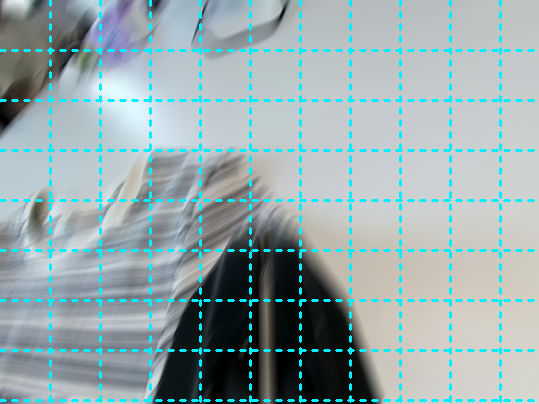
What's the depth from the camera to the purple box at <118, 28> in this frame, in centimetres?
about 51.3 centimeters
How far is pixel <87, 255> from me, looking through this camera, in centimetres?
about 19.8 centimeters
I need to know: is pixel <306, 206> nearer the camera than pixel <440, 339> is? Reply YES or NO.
NO
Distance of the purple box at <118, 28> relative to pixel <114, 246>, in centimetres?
about 55.1 centimeters
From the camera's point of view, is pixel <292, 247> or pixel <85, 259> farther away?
pixel <85, 259>
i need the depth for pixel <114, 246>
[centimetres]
about 18.9 centimeters
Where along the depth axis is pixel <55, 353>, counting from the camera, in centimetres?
about 15.9 centimeters
